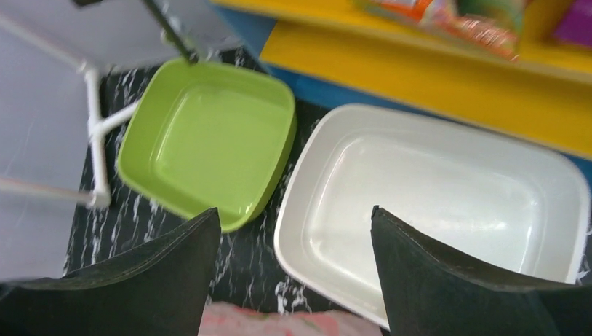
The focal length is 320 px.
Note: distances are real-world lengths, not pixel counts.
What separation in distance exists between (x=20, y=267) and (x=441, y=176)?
908 mm

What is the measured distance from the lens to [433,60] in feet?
1.267

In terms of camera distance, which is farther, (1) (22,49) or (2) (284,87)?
(1) (22,49)

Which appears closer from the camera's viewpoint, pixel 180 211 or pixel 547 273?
pixel 547 273

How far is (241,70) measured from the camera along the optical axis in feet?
1.896

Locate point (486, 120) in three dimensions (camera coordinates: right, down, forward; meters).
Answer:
(0.212, -0.053, 0.348)

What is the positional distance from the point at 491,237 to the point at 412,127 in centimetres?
19.0

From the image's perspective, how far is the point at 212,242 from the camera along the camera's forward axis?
0.135 m

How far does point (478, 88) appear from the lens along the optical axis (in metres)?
0.359

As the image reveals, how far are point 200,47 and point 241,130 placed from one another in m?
0.176

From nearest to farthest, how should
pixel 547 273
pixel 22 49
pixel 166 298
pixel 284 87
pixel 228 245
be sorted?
pixel 166 298 < pixel 547 273 < pixel 284 87 < pixel 228 245 < pixel 22 49

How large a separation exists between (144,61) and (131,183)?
1.185 feet

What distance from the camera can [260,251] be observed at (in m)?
0.567

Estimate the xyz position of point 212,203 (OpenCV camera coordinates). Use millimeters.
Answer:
(-165, 71, 626)

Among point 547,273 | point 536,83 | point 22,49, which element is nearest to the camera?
point 536,83

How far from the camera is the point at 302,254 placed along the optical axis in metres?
0.511

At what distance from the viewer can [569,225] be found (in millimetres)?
356

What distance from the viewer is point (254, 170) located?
1.996 feet

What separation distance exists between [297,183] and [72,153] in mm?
678

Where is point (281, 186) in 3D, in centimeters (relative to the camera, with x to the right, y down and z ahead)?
(-2.7, 3.4, 58.1)

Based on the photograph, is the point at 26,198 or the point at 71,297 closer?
the point at 71,297

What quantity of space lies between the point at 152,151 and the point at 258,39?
14.75 inches

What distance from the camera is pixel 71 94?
2.708 ft
